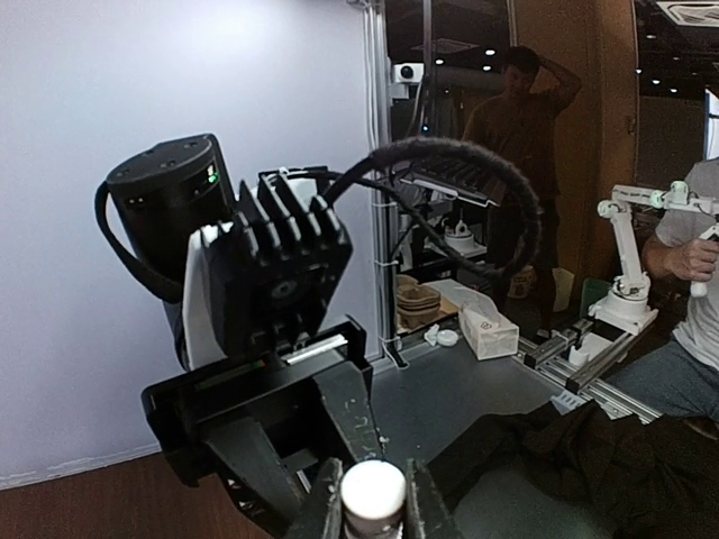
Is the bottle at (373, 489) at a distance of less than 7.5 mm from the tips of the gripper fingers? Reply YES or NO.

NO

